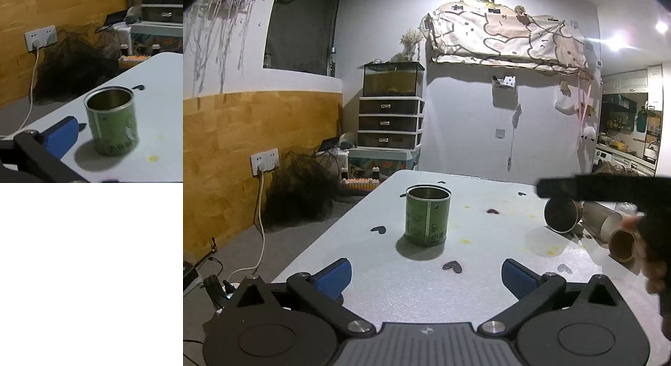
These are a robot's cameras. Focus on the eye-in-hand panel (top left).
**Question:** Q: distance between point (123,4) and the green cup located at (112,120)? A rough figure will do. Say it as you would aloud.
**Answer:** forty-eight inches

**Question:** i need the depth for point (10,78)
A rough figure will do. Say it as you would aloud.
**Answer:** forty inches

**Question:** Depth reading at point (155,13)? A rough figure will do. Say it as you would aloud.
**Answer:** forty-three inches

